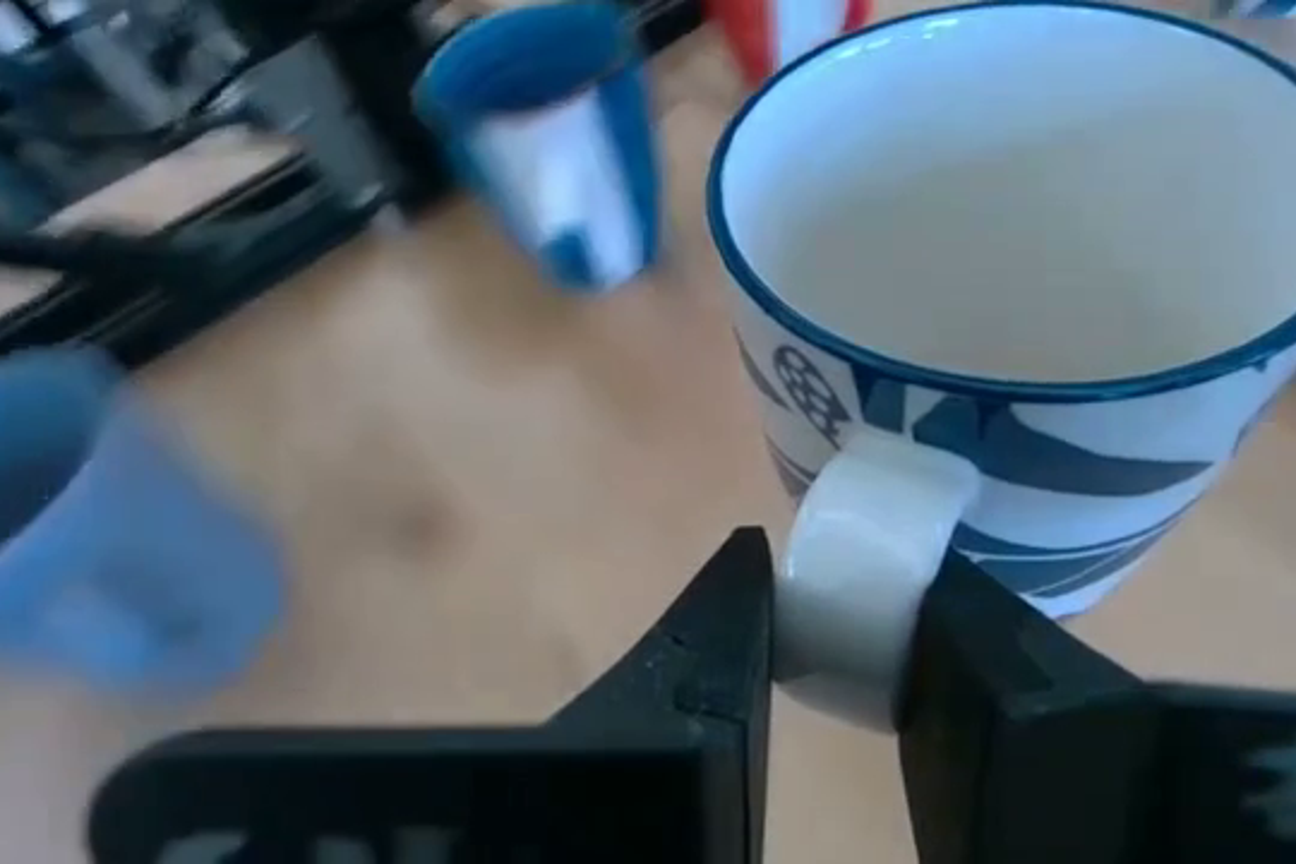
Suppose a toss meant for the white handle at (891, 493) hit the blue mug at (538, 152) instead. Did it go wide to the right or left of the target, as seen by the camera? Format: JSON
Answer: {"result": "left"}
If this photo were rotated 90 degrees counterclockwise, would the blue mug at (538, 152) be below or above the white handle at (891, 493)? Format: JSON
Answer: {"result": "below"}
